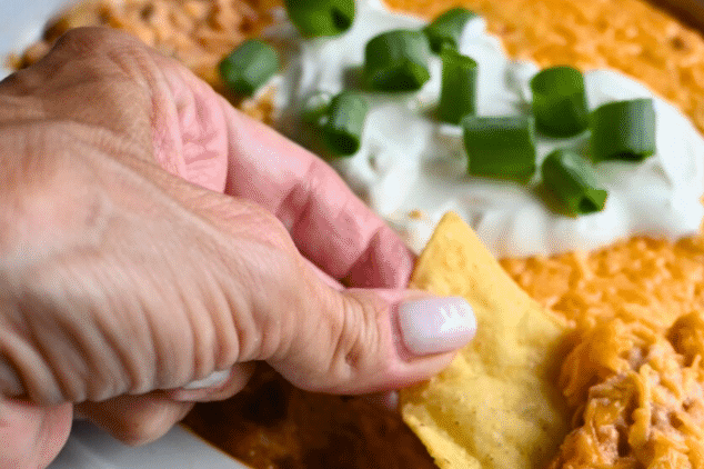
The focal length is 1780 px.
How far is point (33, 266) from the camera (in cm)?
27.4
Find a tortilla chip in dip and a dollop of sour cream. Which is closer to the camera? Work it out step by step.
Tortilla chip in dip: at (490, 387), depth ~ 34.5 cm
Dollop of sour cream: at (438, 160), depth ~ 38.9 cm
Comparison: 34.5 < 38.9
Answer: tortilla chip in dip
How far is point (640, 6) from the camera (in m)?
0.443
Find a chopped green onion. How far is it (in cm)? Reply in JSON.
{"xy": [560, 101], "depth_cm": 38.9}
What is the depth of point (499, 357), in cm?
34.9
